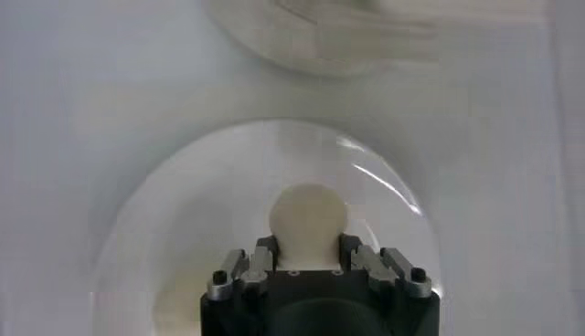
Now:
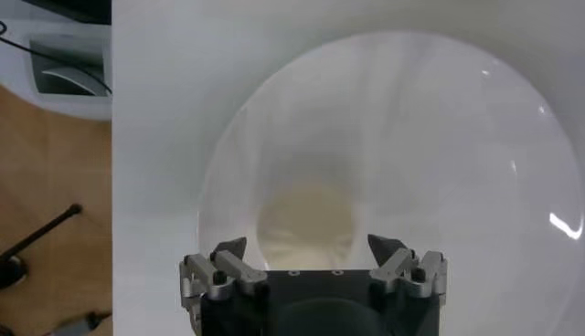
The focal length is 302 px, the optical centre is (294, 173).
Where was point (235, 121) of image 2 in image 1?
[120, 219]
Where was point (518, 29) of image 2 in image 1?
[364, 106]
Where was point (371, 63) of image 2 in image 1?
[241, 151]
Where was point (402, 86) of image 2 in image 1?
[272, 165]
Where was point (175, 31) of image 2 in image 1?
[57, 141]
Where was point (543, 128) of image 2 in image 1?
[394, 185]
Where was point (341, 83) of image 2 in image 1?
[217, 171]
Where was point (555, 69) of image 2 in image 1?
[399, 134]
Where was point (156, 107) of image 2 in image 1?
[42, 213]
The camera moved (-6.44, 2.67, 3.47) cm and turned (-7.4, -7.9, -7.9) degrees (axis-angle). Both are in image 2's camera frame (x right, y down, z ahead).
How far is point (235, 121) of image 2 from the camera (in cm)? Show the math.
Same point in image 1: (120, 219)
Lens distortion: small
Without the rotation = (120, 219) rotated by (7.4, 7.9, 7.9) degrees = (171, 158)
Shift in x = 171 − 235 = -64 px
Pixels from centre = 171 − 294 = -123 px
Depth = (focal length × move right − pixels from centre × move ahead) / shift = (302 × (-6.44) − (-123) × 3.47) / (-64) = (-1944.88 − (-426.81)) / (-64) = -1518.07 / (-64) = 23.7 cm
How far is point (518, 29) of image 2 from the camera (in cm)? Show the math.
Same point in image 1: (364, 106)
Lens distortion: small
Without the rotation = (364, 106) rotated by (7.4, 7.9, 7.9) degrees = (425, 74)
Shift in x = 425 − 518 = -93 px
Pixels from centre = 425 − 294 = 131 px
Depth = (focal length × move right − pixels from centre × move ahead) / shift = (302 × (-6.44) − 131 × 3.47) / (-93) = (-1944.88 − 454.57) / (-93) = -2399.45 / (-93) = 25.8 cm
